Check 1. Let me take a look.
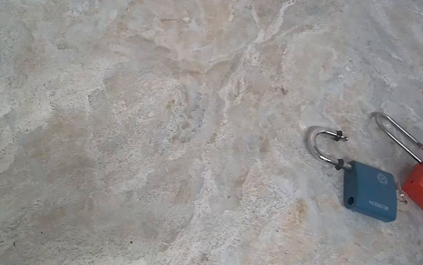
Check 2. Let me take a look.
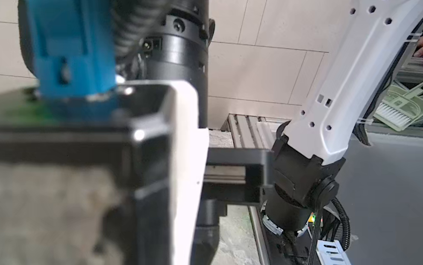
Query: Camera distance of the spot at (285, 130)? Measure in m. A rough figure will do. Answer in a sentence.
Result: The depth is 0.41m.
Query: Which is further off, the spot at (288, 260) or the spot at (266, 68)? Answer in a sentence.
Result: The spot at (266, 68) is the farther one.
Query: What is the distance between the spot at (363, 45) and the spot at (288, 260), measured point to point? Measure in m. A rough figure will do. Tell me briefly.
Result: approx 0.28m
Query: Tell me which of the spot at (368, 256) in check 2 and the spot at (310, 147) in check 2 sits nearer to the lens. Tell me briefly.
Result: The spot at (310, 147) in check 2, I think.
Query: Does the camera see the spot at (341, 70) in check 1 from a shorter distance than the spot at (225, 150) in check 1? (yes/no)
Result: no
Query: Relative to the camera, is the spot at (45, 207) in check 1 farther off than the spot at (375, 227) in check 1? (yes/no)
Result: no
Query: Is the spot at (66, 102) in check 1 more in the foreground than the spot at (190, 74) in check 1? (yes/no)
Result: yes
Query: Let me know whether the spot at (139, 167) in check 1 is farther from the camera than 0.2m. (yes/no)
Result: yes
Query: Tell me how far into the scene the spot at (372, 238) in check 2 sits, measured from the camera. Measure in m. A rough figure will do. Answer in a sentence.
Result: It's 0.52m away.
